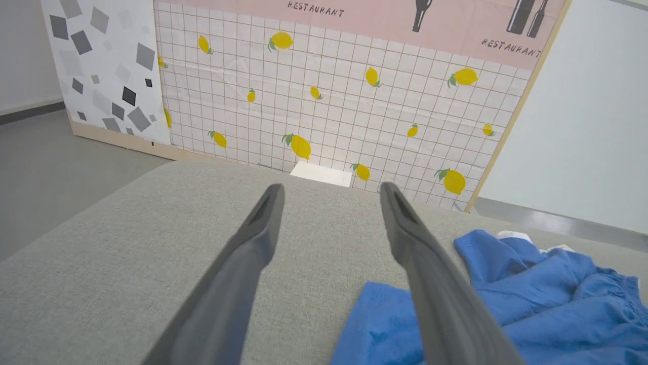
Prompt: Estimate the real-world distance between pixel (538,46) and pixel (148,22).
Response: 125 cm.

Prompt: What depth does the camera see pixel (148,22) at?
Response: 84 cm.

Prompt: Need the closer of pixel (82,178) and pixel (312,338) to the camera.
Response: Pixel (312,338).

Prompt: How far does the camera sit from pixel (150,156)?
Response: 112 cm.

